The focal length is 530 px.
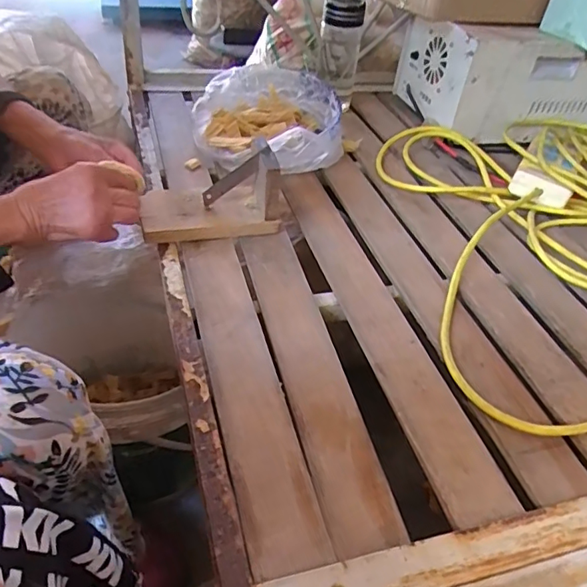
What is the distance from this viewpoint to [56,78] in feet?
2.249

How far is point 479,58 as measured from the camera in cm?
79.0

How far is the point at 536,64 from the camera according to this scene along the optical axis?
81.8 cm

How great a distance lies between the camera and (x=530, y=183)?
2.365 ft

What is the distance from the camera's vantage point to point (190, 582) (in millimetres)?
668

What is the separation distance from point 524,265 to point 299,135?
1.125 feet

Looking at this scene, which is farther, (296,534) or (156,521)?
(156,521)

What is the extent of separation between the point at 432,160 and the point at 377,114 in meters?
0.207

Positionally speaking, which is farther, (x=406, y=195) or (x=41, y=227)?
(x=406, y=195)

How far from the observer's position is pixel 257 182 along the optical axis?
24.89 inches

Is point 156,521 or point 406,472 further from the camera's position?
point 406,472

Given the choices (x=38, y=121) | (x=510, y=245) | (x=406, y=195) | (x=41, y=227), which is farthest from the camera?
(x=406, y=195)

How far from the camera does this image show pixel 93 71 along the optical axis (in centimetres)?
90.2

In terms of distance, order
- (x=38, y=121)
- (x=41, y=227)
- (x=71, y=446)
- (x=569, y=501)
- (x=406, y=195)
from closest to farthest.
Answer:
(x=71, y=446), (x=569, y=501), (x=41, y=227), (x=38, y=121), (x=406, y=195)

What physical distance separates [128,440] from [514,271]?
49.5cm

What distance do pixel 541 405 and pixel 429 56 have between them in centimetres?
65.6

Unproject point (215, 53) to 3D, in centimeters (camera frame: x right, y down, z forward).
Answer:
(-27.3, -83.6, 184.3)

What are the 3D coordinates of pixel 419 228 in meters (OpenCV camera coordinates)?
(0.168, -0.087, 0.705)

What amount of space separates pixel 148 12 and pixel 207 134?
110.8 cm

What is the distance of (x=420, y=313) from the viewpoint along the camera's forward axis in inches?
22.64

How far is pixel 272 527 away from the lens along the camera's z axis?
1.246 feet

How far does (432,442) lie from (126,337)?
1.702 ft

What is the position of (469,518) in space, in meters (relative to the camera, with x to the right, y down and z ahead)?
(0.134, 0.171, 0.402)
